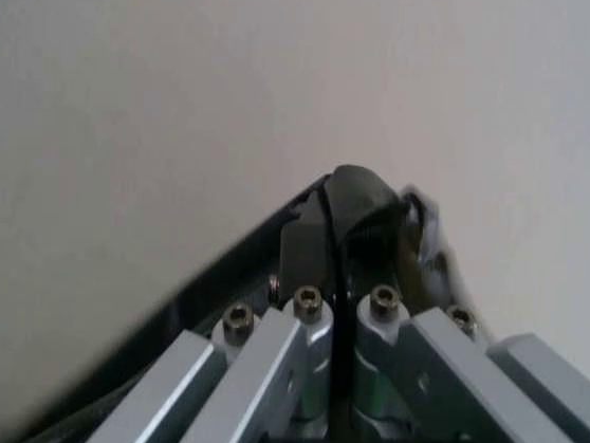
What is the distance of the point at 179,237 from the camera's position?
36.7 cm

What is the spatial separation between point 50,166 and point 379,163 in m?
0.359

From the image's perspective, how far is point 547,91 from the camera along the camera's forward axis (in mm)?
523

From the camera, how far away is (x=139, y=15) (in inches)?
11.74

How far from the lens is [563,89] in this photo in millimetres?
530

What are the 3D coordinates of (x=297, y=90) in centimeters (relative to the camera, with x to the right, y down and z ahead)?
(0.3, -10.8, 37.7)

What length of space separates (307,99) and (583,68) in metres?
0.462

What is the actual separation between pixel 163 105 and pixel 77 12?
0.085m

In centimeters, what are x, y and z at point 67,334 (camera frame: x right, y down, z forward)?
(-23.0, 8.6, 34.6)

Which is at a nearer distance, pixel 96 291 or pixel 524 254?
pixel 96 291

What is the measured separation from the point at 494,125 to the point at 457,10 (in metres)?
0.154

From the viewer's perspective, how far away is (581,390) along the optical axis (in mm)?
67

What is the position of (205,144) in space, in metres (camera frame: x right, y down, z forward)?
(-0.091, -0.059, 0.352)

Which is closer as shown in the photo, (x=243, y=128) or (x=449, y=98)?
(x=243, y=128)

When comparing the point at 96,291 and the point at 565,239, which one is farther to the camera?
the point at 565,239

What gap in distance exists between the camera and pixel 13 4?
26.3cm

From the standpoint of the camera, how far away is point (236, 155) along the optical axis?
1.211ft

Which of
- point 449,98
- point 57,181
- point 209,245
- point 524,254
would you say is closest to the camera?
point 57,181

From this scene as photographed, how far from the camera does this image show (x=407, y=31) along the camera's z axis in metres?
0.409

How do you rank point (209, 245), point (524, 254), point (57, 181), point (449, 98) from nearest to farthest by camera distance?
point (57, 181) < point (209, 245) < point (449, 98) < point (524, 254)

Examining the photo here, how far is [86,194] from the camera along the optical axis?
31.9 centimetres

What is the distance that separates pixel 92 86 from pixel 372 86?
11.69 inches

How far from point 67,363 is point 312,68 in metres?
0.348
